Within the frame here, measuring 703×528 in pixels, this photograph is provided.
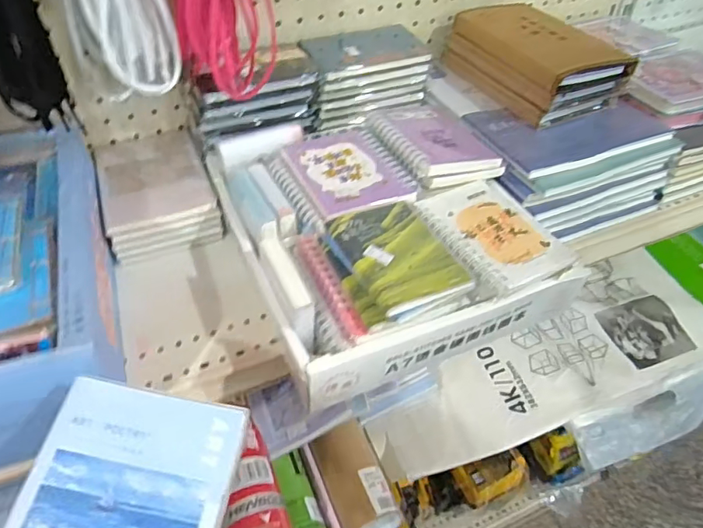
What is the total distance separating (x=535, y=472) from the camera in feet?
3.117

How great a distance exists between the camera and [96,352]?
32.3 cm

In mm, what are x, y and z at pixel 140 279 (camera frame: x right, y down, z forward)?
(-198, 14, 490)

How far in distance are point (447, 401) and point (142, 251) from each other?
38.2cm

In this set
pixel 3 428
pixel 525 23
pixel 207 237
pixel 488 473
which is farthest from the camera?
pixel 488 473

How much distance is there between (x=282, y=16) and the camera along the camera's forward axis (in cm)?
55.3

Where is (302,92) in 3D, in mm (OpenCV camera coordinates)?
(-51, -177, 538)

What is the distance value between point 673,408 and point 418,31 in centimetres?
57.9

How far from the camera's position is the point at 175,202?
50.1cm

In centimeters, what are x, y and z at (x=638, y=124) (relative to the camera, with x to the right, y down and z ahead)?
(30.6, -15.0, 56.8)

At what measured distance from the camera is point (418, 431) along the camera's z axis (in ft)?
2.025

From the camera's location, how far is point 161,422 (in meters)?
0.296

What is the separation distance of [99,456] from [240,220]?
0.765 ft

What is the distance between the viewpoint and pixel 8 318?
13.54 inches

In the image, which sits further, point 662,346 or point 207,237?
point 662,346

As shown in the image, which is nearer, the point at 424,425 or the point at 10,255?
the point at 10,255

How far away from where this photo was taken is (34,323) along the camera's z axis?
345mm

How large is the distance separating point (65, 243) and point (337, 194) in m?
0.212

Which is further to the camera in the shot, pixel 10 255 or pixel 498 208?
pixel 498 208

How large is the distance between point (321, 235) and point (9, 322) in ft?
0.742

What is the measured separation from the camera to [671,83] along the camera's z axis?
0.588 meters

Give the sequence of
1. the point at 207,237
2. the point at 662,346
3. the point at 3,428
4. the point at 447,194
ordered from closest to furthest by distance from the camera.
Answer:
the point at 3,428
the point at 447,194
the point at 207,237
the point at 662,346

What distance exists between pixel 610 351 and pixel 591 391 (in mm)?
66
